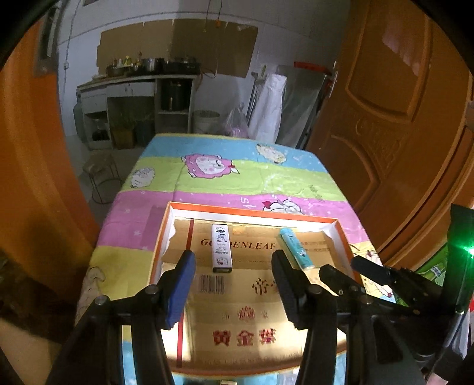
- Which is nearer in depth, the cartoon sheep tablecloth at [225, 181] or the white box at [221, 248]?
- The white box is closer.
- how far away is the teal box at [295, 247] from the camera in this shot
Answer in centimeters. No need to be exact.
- The camera is 26 cm from the teal box at [295, 247].
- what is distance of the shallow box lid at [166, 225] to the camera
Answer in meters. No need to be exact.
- 0.25 m.
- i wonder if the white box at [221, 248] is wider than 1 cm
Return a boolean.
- True
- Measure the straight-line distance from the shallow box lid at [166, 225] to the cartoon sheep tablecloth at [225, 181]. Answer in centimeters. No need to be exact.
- approx 17 cm
